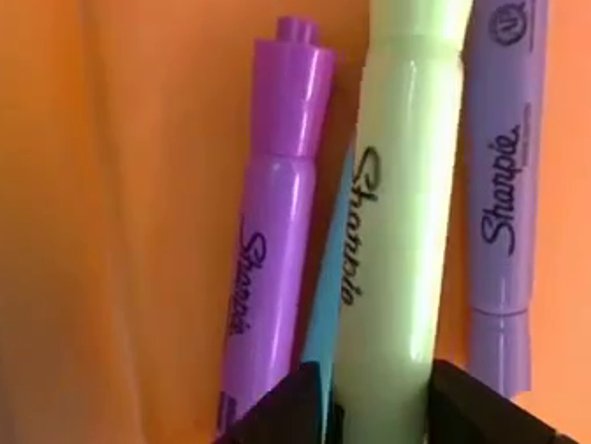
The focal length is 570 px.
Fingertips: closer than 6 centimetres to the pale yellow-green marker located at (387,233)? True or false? true
